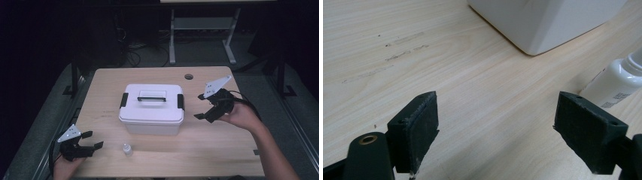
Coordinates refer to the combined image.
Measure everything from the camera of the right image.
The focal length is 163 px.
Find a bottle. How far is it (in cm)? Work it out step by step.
Position in the image: (615, 84)
Opposite edges: (607, 66), (628, 96)
Apparent span = √((628 − 607)² + (96 − 66)²) = 37 px
Actual span ≈ 3.1 cm
Distance from the camera = focal length × actual span ÷ apparent span = 163 × 3.1 ÷ 37 = 13.7 cm
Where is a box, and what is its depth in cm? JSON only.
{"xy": [544, 23], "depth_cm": 16.4}
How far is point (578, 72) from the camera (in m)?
0.205
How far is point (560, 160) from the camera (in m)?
0.139
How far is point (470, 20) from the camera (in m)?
0.247
